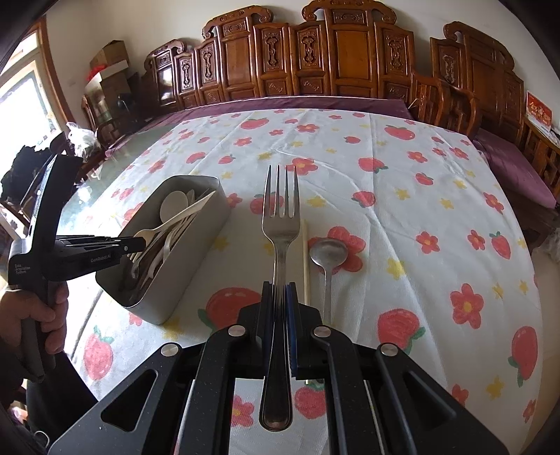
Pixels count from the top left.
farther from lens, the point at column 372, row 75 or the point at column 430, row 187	The point at column 372, row 75
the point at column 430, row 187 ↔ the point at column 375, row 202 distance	12 cm
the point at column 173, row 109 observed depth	139 cm
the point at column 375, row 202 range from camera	28 cm
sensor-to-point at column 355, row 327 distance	19 cm
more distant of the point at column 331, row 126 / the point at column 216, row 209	The point at column 331, row 126
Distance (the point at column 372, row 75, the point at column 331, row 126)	79 cm
